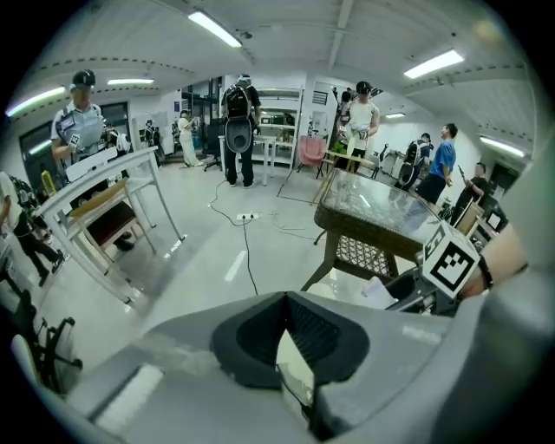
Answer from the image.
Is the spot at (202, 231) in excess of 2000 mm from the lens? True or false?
False.
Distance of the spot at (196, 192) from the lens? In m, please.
Approx. 1.716 m.
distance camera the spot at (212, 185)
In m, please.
Approx. 1.962 m.
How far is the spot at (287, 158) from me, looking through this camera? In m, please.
Approx. 3.309 m.
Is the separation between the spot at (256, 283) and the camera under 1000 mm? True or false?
True.
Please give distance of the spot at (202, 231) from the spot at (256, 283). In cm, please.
Approx. 73.1 cm.
